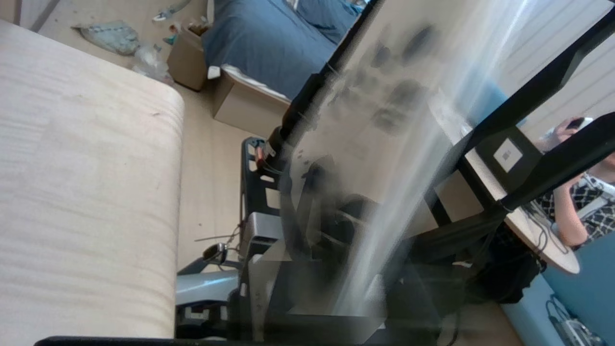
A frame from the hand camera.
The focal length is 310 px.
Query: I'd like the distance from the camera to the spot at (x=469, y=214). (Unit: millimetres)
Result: 315 mm
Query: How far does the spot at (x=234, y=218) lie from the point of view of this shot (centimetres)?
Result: 134.9 cm
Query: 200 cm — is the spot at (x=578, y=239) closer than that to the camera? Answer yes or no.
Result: Yes
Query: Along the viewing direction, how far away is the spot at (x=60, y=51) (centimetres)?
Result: 34.9 cm
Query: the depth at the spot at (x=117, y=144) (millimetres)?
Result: 320 mm
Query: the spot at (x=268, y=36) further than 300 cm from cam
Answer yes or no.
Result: No
